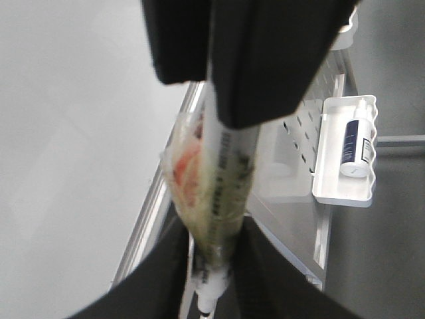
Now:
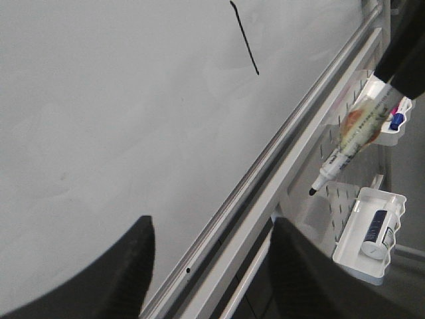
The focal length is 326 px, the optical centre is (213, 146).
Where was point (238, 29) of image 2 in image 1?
out of view
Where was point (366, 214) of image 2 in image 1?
[337, 128]
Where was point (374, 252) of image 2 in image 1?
[355, 171]
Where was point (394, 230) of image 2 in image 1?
[370, 139]
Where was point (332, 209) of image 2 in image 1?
[297, 143]
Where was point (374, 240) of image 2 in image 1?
[353, 160]
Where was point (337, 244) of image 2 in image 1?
[313, 175]
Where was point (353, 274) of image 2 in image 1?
[339, 202]
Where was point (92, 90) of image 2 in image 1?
out of view
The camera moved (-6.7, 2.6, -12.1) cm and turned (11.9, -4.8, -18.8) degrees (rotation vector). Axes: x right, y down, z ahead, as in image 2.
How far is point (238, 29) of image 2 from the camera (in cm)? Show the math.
In image 1: out of view, so can't triangulate
Depth by eye: about 28.1 cm
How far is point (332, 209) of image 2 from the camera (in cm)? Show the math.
In image 1: (297, 143)
Lens distortion: small
Without the rotation = (297, 143) rotated by (-11.9, 4.8, 18.8) degrees = (314, 245)
Parallax in y = 245 - 209 = 36 px
Pixels from centre = 245 - 146 = 99 px
Depth = (focal length * move down - pixels from centre * move ahead) / parallax = (326 * 2.6 - 99 * (-12.1)) / 36 = (847.6 - (-1197.9)) / 36 = 2045.5 / 36 = 56.8 cm
